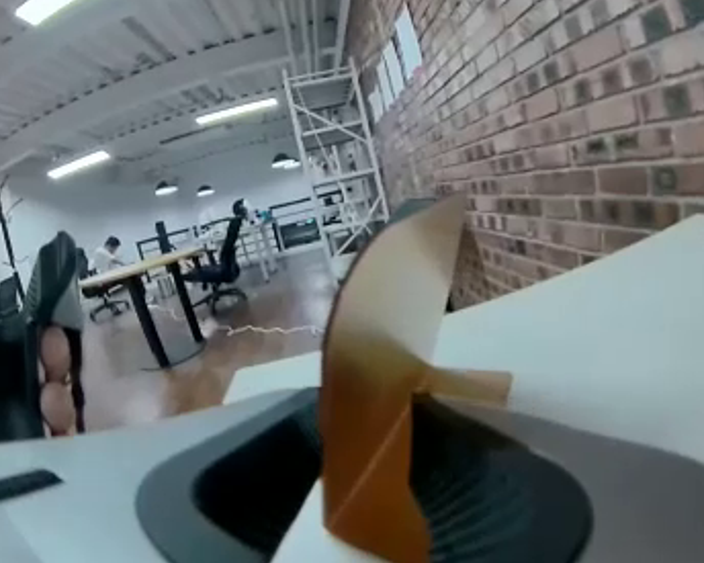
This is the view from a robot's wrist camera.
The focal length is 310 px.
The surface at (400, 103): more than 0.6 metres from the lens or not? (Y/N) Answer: Y
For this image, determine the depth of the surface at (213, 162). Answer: Maybe 4.17 metres.
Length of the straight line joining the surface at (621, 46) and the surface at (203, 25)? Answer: It comes to 3.56 metres.
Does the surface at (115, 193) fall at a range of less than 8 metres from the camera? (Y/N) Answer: Y
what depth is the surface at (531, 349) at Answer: I'd say 0.20 metres.
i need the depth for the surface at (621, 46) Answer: 0.31 metres, roughly.
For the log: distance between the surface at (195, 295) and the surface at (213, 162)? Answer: roughly 2.00 metres
